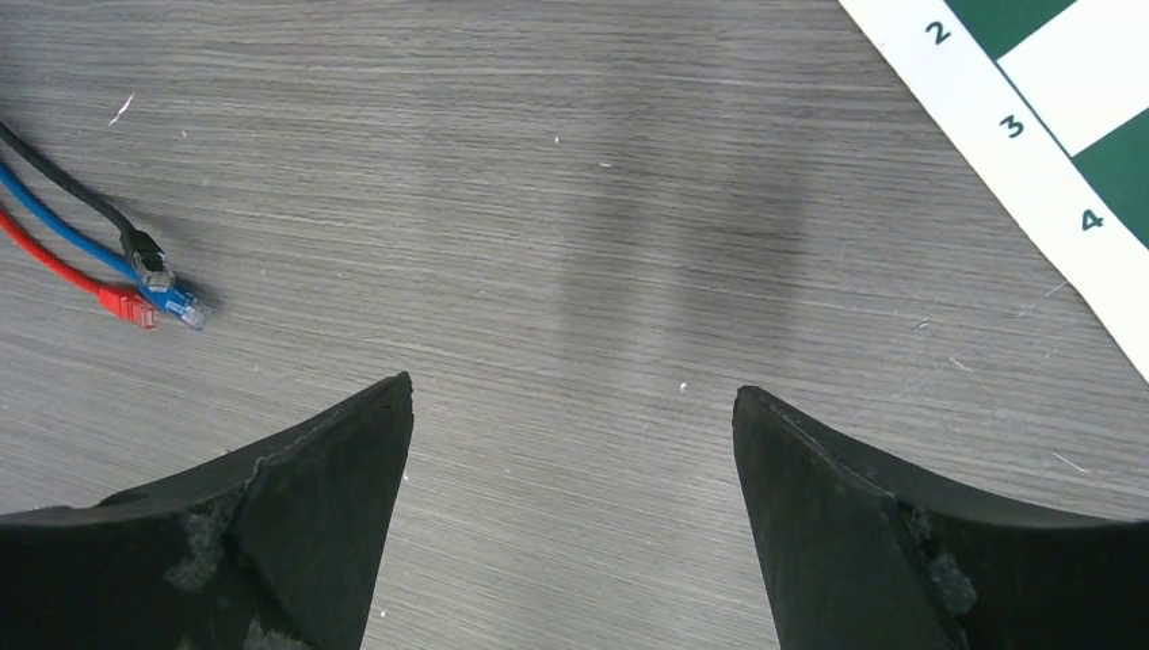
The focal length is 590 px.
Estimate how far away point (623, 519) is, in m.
0.25
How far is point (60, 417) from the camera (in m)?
0.37
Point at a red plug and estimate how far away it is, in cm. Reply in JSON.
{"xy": [121, 298], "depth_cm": 30.6}
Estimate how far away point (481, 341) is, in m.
0.26
